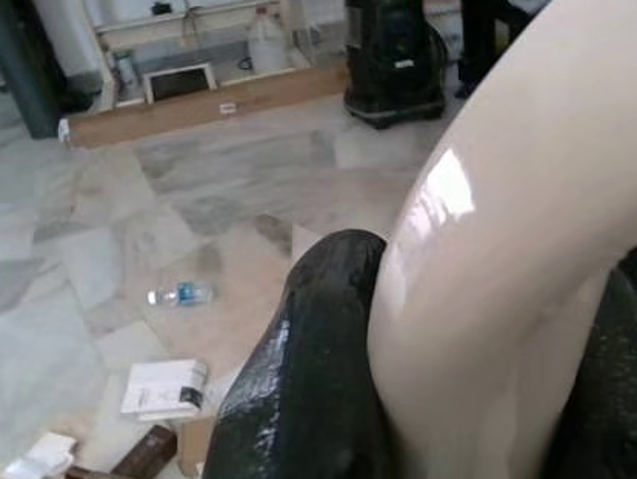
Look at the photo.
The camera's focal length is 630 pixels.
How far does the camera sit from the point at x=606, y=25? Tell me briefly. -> 74 mm.
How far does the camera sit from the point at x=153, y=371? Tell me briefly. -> 1160 mm.
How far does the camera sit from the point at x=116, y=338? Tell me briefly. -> 1308 mm.
